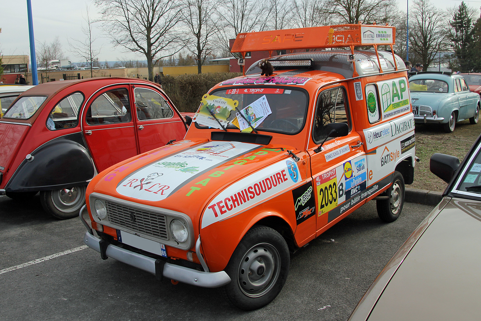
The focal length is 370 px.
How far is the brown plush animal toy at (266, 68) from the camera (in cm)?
449.6
